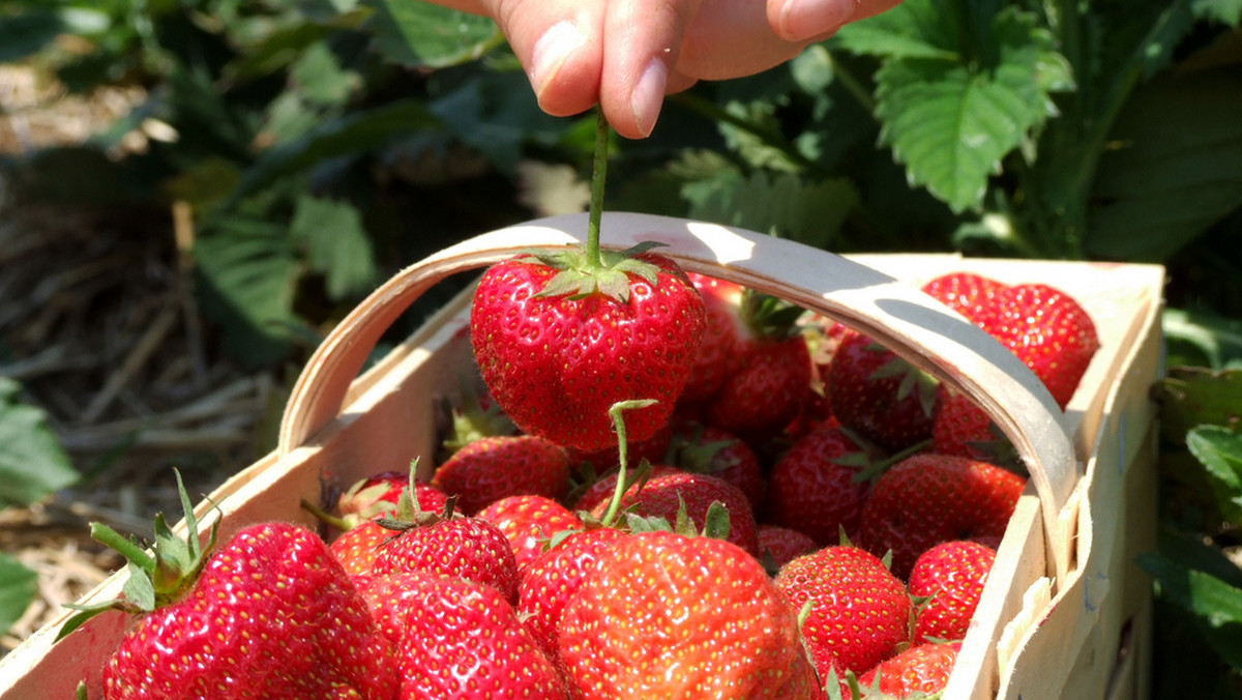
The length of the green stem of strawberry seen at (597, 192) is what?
2.8 cm
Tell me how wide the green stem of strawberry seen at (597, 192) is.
0.2 cm
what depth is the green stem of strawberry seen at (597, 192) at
30.6 cm
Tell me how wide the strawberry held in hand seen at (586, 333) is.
4.0 cm
